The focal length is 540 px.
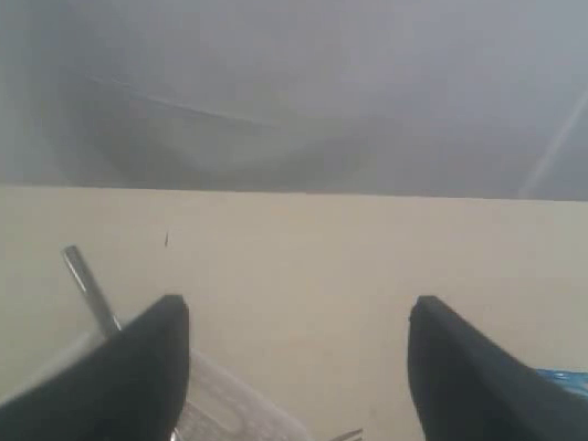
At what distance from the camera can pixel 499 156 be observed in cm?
98.9

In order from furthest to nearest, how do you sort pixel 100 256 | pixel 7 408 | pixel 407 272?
pixel 407 272
pixel 100 256
pixel 7 408

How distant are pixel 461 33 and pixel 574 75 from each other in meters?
0.22

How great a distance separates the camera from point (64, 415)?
0.231ft

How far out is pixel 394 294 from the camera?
1.825 ft

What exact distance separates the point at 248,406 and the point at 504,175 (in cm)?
77.6

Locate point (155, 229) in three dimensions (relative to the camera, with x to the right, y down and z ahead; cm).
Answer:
(-13.5, 0.8, 53.4)

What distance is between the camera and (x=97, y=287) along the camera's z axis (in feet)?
1.54

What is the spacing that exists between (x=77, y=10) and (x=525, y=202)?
0.66 meters

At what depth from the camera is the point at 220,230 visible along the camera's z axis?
0.56m

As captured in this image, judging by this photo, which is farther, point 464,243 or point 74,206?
point 464,243

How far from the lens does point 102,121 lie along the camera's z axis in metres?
0.82

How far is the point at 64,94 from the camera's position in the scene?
0.78 meters

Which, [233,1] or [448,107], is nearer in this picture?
[233,1]

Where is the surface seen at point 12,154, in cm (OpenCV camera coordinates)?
(-41.2, -9.8, 81.1)

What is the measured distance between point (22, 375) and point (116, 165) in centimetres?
52.5

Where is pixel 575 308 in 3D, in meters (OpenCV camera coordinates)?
(0.319, 0.100, 0.621)

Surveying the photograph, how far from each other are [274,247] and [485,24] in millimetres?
504

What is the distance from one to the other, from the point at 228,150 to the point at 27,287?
491mm

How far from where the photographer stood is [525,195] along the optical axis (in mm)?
1073

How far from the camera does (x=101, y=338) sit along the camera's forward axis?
1.428 ft

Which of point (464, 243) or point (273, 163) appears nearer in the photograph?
point (464, 243)

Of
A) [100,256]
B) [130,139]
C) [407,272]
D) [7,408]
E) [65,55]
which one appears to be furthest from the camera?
[130,139]
